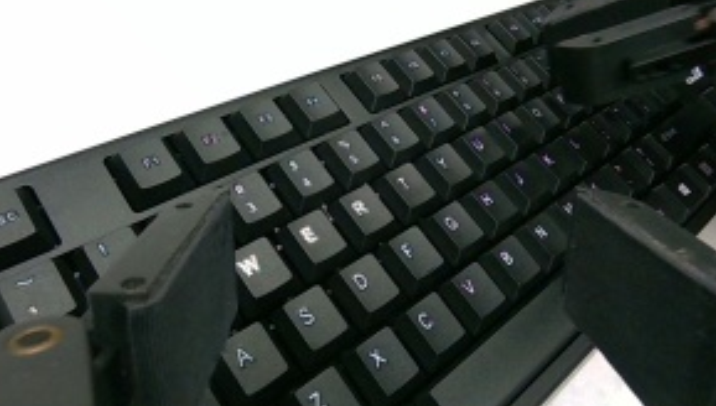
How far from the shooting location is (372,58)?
203 mm

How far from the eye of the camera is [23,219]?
0.421 feet

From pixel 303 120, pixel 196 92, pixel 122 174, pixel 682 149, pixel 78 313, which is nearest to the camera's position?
pixel 78 313

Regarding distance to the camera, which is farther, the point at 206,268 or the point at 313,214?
the point at 313,214

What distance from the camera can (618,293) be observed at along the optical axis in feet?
0.280

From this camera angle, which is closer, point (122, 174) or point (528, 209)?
point (122, 174)

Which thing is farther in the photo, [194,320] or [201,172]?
[201,172]

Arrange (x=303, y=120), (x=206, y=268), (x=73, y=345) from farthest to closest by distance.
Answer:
(x=303, y=120) → (x=206, y=268) → (x=73, y=345)

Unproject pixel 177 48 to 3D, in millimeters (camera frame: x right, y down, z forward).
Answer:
(-69, -59, 203)

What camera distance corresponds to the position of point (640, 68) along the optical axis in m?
0.166

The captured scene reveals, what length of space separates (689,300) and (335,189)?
0.108 metres

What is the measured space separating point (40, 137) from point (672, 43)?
7.82 inches

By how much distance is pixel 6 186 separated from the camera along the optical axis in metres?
0.133

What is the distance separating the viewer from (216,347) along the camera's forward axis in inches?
3.70

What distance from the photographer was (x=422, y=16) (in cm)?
26.3

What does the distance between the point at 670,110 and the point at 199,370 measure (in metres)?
0.251

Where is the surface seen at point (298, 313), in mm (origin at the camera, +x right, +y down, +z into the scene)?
(-15, 28, 138)

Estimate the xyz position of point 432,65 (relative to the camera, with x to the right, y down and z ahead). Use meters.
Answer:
(0.029, -0.054, 0.211)

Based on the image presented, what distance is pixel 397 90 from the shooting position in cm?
19.3

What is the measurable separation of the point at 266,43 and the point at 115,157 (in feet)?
0.311

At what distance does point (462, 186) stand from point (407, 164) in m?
0.021

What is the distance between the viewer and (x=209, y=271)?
0.292 feet

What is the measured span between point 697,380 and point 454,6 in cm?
24.2
